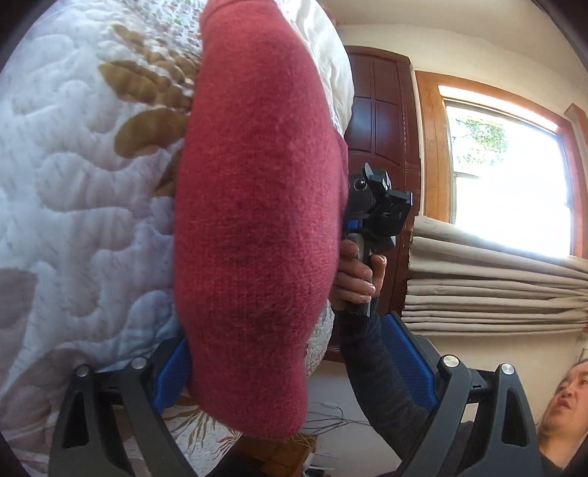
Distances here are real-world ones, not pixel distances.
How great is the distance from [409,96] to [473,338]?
1.347 meters

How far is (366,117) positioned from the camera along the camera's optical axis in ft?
3.334

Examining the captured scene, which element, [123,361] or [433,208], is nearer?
[123,361]

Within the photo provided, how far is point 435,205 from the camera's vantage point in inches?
39.26

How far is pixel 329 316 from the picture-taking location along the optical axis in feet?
1.845

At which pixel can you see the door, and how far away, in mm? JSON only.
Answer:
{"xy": [381, 123], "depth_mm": 1010}

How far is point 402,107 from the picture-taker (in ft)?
3.294

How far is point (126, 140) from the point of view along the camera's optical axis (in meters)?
0.069

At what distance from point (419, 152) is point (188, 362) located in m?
1.254

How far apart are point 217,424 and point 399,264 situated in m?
1.003

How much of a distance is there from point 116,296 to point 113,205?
0.036 m

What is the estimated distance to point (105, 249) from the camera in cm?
6.6

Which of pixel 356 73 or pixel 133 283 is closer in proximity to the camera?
pixel 133 283

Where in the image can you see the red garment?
[257,205]

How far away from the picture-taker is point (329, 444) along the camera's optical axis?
103.1 cm

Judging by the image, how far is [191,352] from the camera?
88 millimetres

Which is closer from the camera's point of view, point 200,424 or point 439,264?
point 200,424

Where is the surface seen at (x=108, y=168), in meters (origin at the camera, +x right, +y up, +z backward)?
(-0.070, 0.028, -0.064)

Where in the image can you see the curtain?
(496, 291)

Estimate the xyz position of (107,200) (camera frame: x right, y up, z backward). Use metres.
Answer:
(-0.071, 0.016, -0.065)
